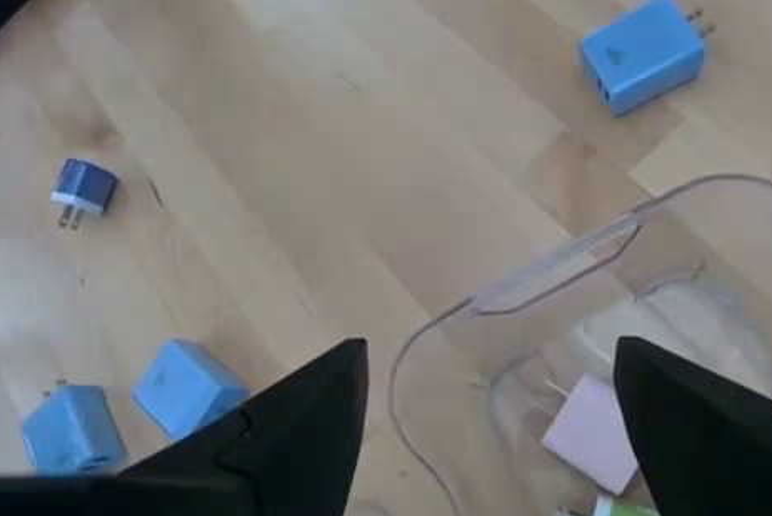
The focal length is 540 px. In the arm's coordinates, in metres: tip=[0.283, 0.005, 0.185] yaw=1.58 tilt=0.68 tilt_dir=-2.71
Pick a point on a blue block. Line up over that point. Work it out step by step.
Blue block: at (189, 389)
Spot straight below the gripper: (577, 390)
Error right in the picture ≈ -0.233 m
Error up in the picture ≈ 0.000 m
Picture right, in the arm's axes = (cos(yaw), sin(yaw)) = (cos(1.58), sin(1.58)) = (-0.009, 1.000)
Picture up, in the arm's axes = (-sin(yaw), cos(yaw)) = (-1.000, -0.009)
Move = error right × picture right + error up × picture up = -0.233 × (-0.009, 1.000) + 0.000 × (-1.000, -0.009) = (0.002, -0.233) m
Target = tip + move = (0.283, 0.005) + (0.002, -0.233) = (0.285, -0.228) m
Distance to move = √(0.002² + (-0.233)²) = 0.233 m
Already lined up (within 0.02 m)? 0.233 ≥ 0.02, so no
